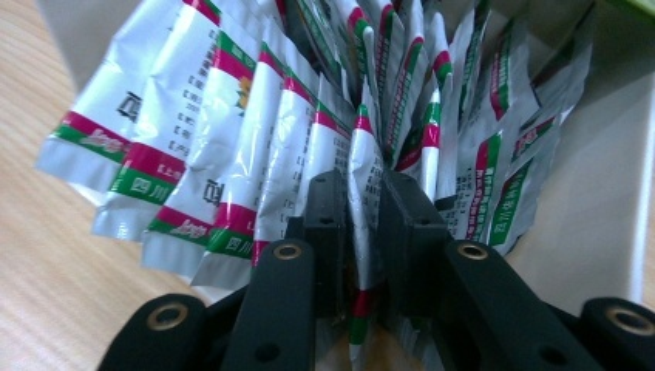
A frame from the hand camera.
Judge whether the surface at (646, 150) lies more than 0.2 m away from the camera. -> nope
Does the gap between the lens and the surface at (377, 274) exceed 0.1 m? -> nope
Say the depth of the surface at (294, 159). -> 0.098 m
How far does the surface at (294, 159) sit from the surface at (549, 64)? -> 0.096 m
Please tell me whether the surface at (263, 141) or the surface at (36, 232) is farther from the camera. -> the surface at (36, 232)
Looking at this photo, is the surface at (91, 257) farther from the camera than the surface at (549, 64)? -> yep
Work out how far the surface at (91, 257) is from the surface at (377, 274). -> 0.126 m
